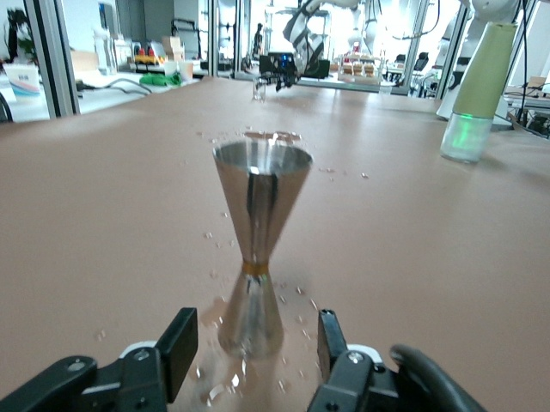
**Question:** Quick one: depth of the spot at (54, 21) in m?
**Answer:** 0.557 m

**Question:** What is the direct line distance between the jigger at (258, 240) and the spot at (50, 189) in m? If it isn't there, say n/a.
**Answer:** 0.328 m

